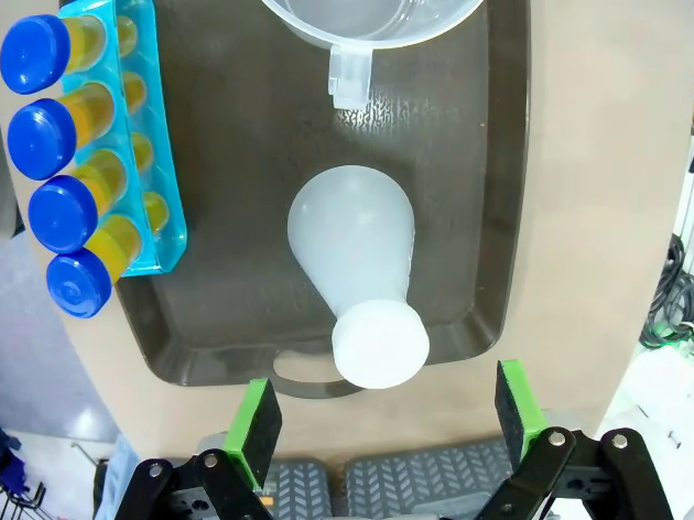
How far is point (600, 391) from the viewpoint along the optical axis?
0.410 metres

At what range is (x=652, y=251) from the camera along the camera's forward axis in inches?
12.58

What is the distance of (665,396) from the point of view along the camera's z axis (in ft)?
1.627

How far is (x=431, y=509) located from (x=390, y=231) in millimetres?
295

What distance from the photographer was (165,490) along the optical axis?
8.6cm

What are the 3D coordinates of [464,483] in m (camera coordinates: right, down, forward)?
(0.122, 0.231, 0.359)

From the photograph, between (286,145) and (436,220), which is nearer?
(286,145)

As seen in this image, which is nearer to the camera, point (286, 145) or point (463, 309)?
point (286, 145)

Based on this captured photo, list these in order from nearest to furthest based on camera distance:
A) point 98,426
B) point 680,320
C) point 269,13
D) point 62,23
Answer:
point 62,23, point 269,13, point 680,320, point 98,426

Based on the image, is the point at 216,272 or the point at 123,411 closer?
the point at 216,272

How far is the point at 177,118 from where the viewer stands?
231 millimetres

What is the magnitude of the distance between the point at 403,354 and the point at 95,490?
2.393 metres

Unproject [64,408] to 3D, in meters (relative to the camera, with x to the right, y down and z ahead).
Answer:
(-1.436, 0.741, 1.571)

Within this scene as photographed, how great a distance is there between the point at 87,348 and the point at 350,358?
0.972 ft

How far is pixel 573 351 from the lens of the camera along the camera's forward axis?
1.206 feet

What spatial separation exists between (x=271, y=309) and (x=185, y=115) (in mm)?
156

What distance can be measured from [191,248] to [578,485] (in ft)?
0.879

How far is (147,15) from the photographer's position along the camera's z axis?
185 mm

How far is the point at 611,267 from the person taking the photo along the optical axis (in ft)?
1.056

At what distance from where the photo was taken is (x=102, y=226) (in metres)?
0.182

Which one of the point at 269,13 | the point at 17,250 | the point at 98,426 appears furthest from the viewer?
the point at 98,426

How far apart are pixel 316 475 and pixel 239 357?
0.170 meters

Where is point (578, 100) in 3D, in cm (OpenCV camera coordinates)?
(17.3, -12.0, 24.9)
